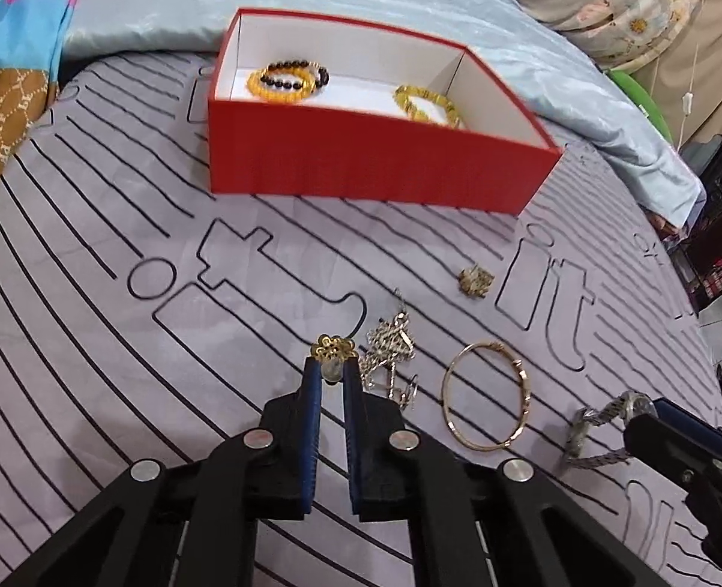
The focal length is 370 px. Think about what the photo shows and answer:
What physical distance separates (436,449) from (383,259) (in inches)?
5.63

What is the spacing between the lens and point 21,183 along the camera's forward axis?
160mm

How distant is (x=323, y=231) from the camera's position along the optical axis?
0.208 m

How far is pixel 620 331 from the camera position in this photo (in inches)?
9.37

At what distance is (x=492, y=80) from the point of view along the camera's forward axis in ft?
0.909

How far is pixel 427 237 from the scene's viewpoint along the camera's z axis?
8.92 inches

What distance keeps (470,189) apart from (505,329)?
9.5cm

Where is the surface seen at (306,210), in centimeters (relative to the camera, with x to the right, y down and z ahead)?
(-3.2, -4.9, 21.3)

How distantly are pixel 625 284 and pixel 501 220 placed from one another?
0.465ft

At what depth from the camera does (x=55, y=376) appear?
0.402ft

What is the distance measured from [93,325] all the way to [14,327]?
49mm

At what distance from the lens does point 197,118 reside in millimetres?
233

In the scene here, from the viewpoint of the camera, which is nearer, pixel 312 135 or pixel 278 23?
pixel 312 135

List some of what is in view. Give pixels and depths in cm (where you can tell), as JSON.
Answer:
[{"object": "small gold brooch", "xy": [330, 346], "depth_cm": 13.5}, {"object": "striped lilac sheet", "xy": [90, 302], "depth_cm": 14.6}, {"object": "silver chain", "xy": [391, 350]}, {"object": "red box", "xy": [367, 163], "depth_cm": 20.2}, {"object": "gold bangle", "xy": [487, 398]}, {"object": "small gold ornament", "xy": [475, 278], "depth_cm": 21.5}]

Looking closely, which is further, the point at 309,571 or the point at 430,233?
the point at 430,233

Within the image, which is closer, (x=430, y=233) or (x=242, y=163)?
(x=242, y=163)

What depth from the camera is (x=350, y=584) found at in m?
0.120

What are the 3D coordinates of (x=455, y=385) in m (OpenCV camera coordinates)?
(0.049, 0.048, 0.182)
